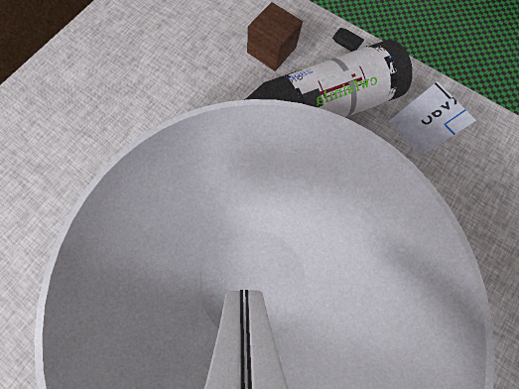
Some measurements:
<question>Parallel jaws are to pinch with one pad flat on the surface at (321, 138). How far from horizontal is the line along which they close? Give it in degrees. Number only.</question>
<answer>13</answer>
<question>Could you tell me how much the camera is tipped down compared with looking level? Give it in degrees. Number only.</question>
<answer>77</answer>
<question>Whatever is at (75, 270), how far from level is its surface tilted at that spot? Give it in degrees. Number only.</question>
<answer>78</answer>
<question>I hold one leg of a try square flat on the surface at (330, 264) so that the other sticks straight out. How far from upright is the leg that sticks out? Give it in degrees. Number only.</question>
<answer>44</answer>
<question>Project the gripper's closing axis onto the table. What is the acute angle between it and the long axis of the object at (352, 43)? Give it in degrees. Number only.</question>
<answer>39</answer>
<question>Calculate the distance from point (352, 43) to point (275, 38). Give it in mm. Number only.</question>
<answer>91</answer>
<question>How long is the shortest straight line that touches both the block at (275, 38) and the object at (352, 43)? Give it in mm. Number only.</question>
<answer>40</answer>
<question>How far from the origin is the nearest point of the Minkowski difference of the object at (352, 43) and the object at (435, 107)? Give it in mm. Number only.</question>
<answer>68</answer>
